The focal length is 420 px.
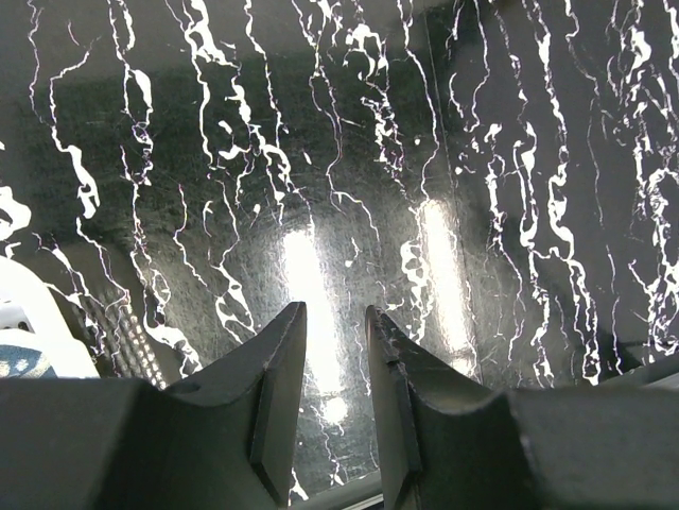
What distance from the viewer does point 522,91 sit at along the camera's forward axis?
15.75 inches

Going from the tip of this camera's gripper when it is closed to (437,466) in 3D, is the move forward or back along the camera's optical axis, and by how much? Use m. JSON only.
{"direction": "back", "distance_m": 0.096}

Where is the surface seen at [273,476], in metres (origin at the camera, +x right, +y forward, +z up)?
(-0.013, 0.079, -0.042)

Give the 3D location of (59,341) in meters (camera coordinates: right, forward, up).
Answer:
(-0.144, 0.209, -0.042)

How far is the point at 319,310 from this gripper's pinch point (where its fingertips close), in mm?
209

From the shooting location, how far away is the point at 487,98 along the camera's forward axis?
38.9 centimetres

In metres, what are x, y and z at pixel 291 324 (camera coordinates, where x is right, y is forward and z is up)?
(-0.014, 0.114, -0.018)

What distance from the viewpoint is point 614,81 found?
0.43 meters

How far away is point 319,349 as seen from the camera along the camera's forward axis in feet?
1.18

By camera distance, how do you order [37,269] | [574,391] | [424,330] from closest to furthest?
[574,391], [37,269], [424,330]

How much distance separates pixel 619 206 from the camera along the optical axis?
0.44 meters

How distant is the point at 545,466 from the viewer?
1.18 inches

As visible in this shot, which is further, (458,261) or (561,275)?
(561,275)

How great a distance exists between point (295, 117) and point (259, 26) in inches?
2.98

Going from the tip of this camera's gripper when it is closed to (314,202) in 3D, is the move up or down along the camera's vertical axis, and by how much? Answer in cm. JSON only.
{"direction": "up", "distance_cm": 6.7}

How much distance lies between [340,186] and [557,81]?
25.3 cm

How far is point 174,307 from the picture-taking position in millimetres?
323

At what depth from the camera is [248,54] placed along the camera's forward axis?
32.6 cm

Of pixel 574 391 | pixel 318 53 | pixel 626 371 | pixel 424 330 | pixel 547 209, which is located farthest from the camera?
pixel 626 371

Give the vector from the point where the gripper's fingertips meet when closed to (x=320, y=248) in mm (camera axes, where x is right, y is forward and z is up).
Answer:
(-15, 204, 28)

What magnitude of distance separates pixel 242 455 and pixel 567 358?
464mm

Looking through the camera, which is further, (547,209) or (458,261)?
(547,209)

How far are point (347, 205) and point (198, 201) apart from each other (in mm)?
122

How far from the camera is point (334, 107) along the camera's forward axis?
34.9cm

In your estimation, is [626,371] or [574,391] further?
[626,371]

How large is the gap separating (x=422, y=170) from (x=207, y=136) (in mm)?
187

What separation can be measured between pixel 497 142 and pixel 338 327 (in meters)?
0.23
